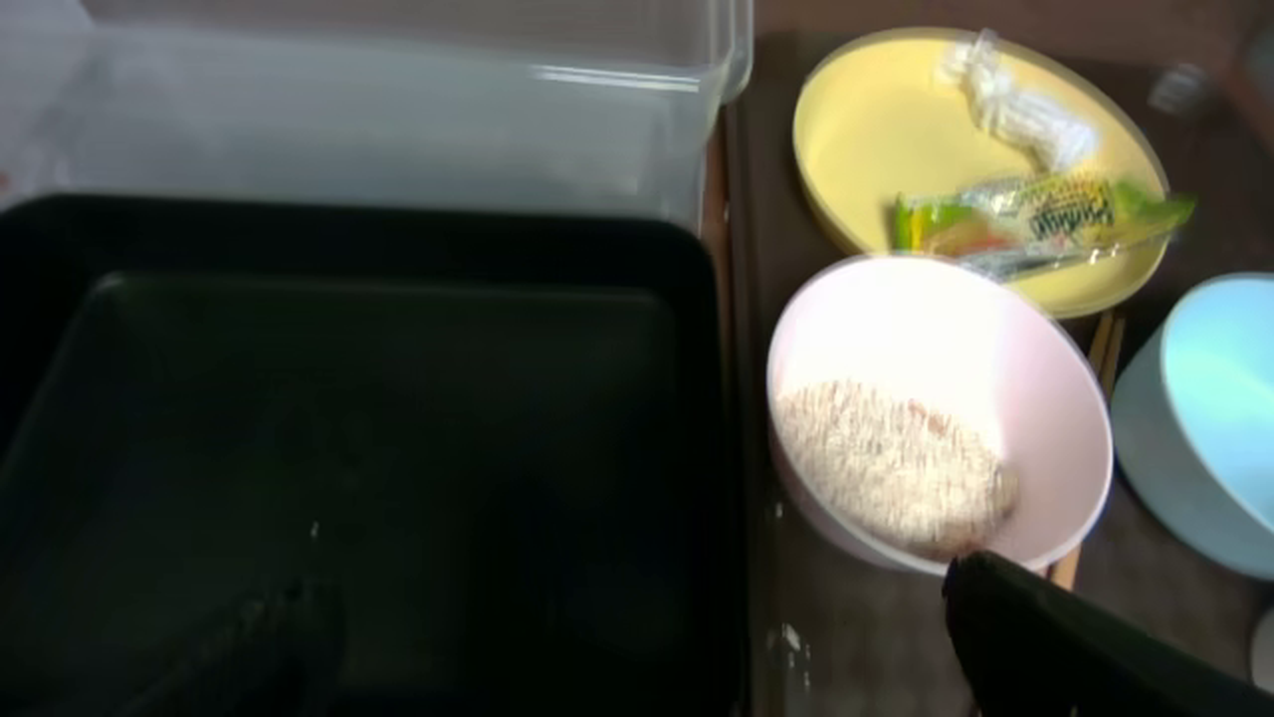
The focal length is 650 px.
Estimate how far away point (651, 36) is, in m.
0.375
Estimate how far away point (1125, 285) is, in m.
0.293
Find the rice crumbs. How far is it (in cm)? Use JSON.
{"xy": [888, 463], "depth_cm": 24.1}
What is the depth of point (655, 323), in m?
0.282
